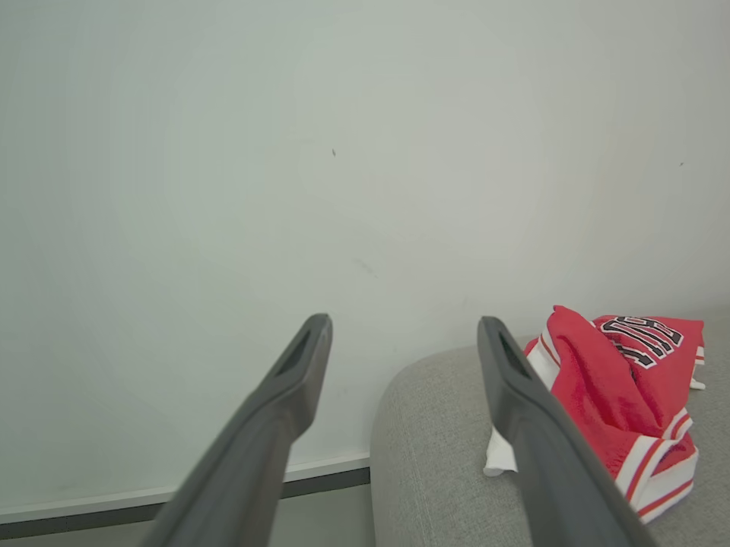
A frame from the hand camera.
In this picture, how far from the camera is the jersey at pixel (623, 380) (mm)? Just the number. 230
Is point (421, 87) in excess of 300 millimeters from the lens? Reply YES or NO. YES
is the camera less than 300 millimeters away from point (84, 99)
Reply YES or NO. NO
Distance of point (345, 344) from the lens (mm)? Just the number. 608
